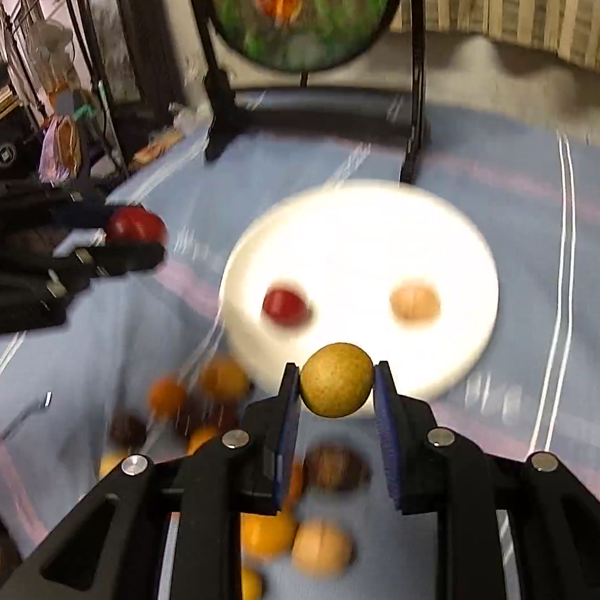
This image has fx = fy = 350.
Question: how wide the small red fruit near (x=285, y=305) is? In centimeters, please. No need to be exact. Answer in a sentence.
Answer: The estimated width of the small red fruit near (x=285, y=305) is 4 cm.

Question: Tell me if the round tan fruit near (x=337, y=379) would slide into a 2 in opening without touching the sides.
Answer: Yes

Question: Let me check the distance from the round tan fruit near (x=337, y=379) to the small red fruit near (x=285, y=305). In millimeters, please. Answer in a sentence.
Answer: The distance separating the round tan fruit near (x=337, y=379) and the small red fruit near (x=285, y=305) is roughly 186 mm.

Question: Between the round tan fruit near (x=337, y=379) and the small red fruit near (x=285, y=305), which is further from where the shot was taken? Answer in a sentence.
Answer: For the small red fruit near (x=285, y=305) versus the round tan fruit near (x=337, y=379), the deeper object is the small red fruit.

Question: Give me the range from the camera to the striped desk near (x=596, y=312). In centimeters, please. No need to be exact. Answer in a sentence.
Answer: The striped desk near (x=596, y=312) sits 27 cm from the camera.

